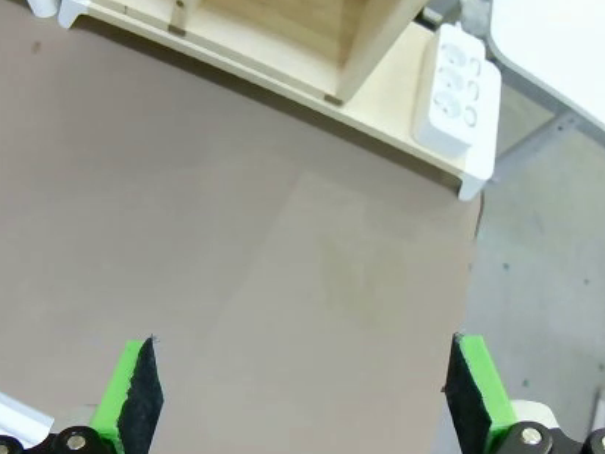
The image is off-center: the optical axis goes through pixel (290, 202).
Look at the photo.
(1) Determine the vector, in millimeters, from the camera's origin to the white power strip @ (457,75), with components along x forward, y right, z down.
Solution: (613, 203, -155)
